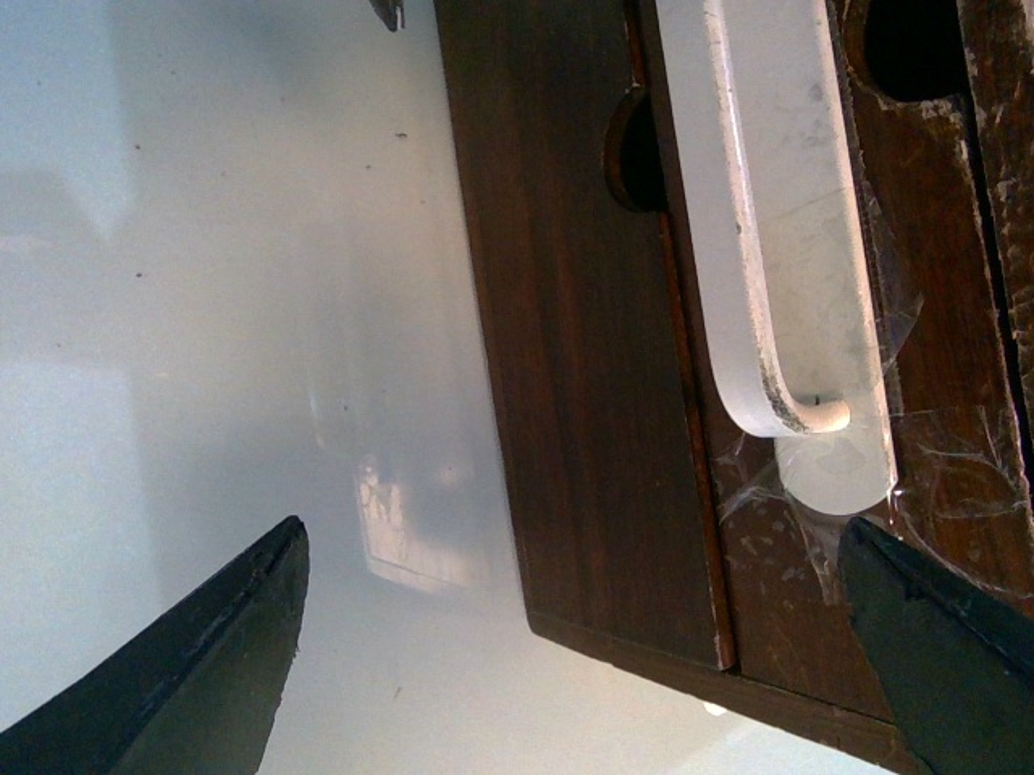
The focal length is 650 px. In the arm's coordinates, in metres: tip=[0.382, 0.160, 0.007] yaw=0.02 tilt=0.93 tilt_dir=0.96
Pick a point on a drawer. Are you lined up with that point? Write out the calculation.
Drawer: at (939, 275)
Where the gripper would land if it went straight down: (240, 518)
Offset right in the image: about 0.079 m
Offset up in the image: about 0.054 m
Image right, in the arm's axes = (cos(yaw), sin(yaw)) = (cos(0.02), sin(0.02)) = (1.000, 0.020)
Image up, in the arm's axes = (-sin(yaw), cos(yaw)) = (-0.020, 1.000)
Move = offset right * image right + offset up * image up = 0.079 * (1.000, 0.020) + 0.054 * (-0.020, 1.000) = (0.078, 0.056) m
Target = tip + move = (0.382, 0.160) + (0.078, 0.056) = (0.460, 0.216) m
Distance to move = sqrt(0.078^2 + 0.056^2) = 0.096 m
Lined up (within 0.02 m)? 0.096 >= 0.02, so no
